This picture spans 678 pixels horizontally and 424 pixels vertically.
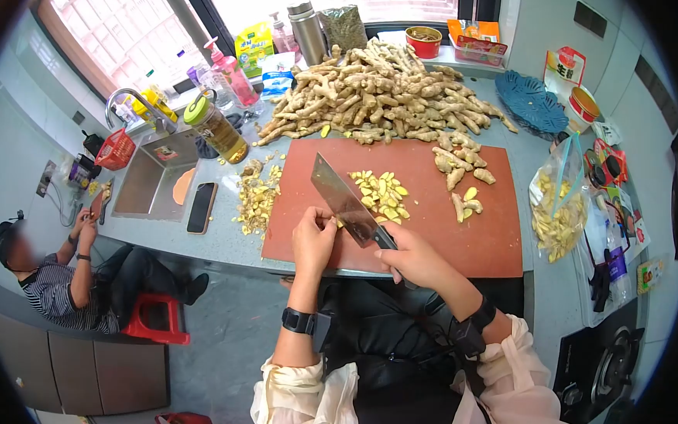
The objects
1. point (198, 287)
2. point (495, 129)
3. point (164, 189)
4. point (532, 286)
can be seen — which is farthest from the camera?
point (198, 287)

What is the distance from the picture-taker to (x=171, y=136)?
810mm

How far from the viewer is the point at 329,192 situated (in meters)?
0.446

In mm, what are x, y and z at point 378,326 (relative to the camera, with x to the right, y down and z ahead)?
(89, 253, 480)

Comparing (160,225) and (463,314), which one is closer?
(463,314)

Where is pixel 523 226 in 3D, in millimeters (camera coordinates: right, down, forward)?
(396, 34, 395)

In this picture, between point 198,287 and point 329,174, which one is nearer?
point 329,174

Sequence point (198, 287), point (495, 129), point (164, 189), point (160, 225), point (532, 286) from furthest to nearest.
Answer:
point (198, 287) > point (164, 189) > point (160, 225) > point (495, 129) > point (532, 286)

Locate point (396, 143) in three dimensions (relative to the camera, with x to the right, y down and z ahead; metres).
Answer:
(0.133, -0.157, 0.520)

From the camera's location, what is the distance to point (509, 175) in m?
0.424

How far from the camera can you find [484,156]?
449mm

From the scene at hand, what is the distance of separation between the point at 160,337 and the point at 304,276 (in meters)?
1.495

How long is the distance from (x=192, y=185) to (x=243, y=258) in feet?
1.028

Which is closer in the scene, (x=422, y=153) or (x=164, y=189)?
(x=422, y=153)

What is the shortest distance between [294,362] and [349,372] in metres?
0.107

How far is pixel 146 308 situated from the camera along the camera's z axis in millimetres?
1263

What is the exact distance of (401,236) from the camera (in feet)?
1.095

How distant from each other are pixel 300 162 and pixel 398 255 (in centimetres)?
33.4

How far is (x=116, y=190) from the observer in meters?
0.757

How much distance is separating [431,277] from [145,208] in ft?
4.087

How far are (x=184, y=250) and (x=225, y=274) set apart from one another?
2.990 feet

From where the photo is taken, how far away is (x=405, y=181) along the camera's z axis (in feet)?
1.560

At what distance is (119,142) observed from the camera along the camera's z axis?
0.733m
